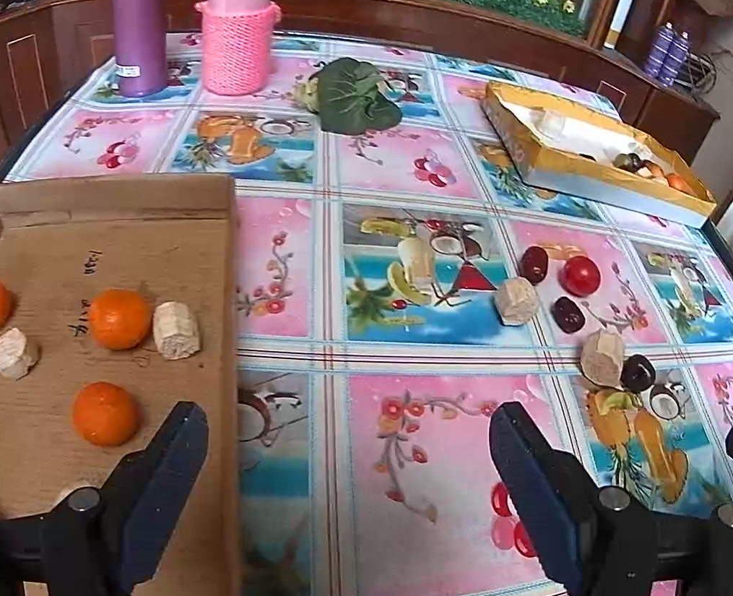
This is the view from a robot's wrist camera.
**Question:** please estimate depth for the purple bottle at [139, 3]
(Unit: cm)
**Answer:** 34.2 centimetres

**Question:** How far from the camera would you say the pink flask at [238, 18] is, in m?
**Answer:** 0.367 metres

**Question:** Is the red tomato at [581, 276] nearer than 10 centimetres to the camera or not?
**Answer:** nope

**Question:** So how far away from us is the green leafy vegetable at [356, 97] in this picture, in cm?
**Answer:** 41.1 centimetres

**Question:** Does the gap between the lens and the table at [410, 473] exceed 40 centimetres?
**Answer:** nope

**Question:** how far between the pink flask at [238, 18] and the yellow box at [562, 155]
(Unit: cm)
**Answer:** 34.5 centimetres

